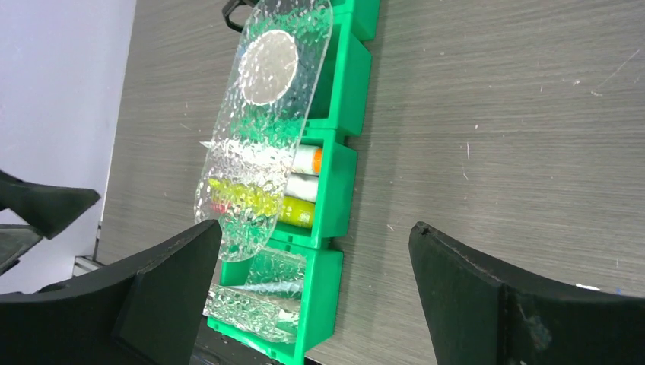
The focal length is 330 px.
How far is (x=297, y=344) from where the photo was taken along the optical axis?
1.064ft

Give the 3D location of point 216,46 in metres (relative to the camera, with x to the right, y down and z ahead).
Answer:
(-0.175, -0.240, 0.562)

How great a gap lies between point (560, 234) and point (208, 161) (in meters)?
0.352

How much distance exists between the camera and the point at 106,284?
74 millimetres

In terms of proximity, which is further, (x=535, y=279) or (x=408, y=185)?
(x=408, y=185)

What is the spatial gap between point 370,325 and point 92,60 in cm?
80.3

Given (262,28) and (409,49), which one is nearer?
(262,28)

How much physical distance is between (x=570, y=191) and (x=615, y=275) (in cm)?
7.4

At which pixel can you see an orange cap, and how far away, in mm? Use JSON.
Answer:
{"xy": [319, 160], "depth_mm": 347}

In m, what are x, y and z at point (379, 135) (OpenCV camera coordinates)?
(0.071, -0.060, 0.384)

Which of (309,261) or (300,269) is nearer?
(309,261)

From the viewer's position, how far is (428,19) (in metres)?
0.366

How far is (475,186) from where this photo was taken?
1.062 feet

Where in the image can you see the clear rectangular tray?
(258, 305)

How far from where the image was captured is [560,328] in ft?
0.185

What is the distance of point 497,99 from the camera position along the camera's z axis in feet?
1.055

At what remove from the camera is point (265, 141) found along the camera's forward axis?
1.100 ft

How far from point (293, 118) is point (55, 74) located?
0.660 meters

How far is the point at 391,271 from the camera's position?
0.361 meters
